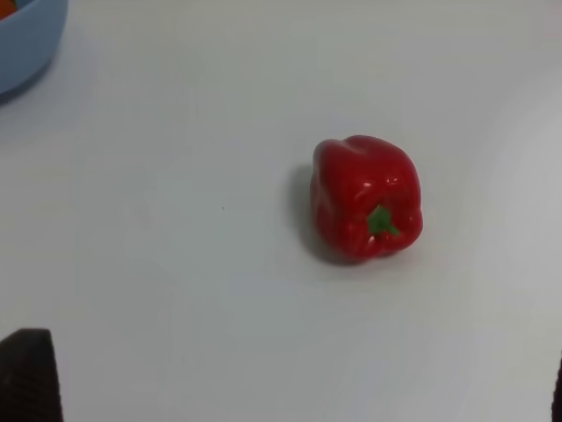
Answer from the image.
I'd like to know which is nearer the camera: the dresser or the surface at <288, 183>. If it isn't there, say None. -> None
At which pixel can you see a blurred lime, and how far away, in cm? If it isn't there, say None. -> None
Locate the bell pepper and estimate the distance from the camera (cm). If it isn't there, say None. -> <367, 213>, 42.4 centimetres
